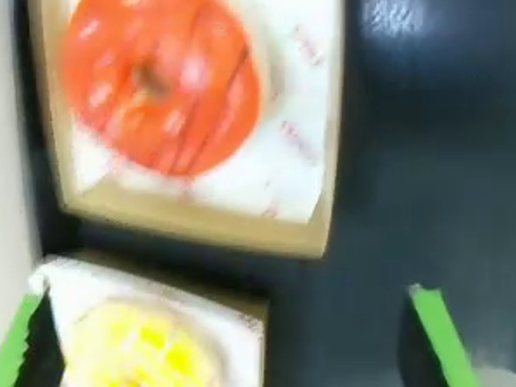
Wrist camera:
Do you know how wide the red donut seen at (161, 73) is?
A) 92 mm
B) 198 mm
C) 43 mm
A
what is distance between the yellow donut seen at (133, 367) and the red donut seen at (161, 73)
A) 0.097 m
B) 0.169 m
B
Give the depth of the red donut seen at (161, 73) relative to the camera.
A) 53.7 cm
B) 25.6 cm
B
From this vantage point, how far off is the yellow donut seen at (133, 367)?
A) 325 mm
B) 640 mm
A
